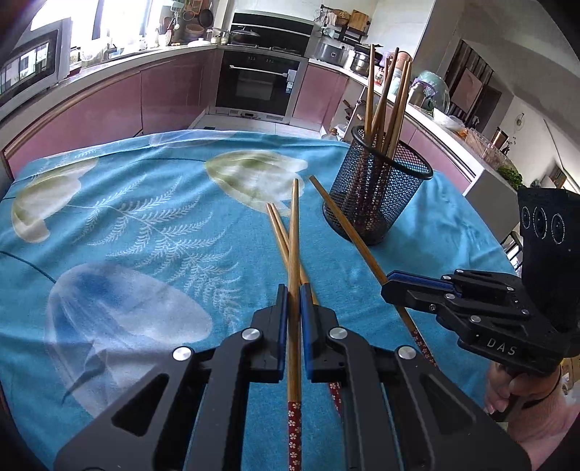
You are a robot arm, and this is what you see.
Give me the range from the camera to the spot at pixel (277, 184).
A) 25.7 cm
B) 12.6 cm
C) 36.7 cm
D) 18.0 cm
A)
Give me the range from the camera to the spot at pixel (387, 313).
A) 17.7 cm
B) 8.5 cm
A)
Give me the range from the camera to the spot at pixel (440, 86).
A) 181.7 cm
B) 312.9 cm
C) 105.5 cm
C)
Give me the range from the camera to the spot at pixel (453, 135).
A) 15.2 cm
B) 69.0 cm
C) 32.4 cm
B)
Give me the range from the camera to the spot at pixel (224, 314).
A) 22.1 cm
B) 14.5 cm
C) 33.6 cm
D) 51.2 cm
B)
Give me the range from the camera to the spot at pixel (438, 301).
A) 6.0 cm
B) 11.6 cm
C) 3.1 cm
B)
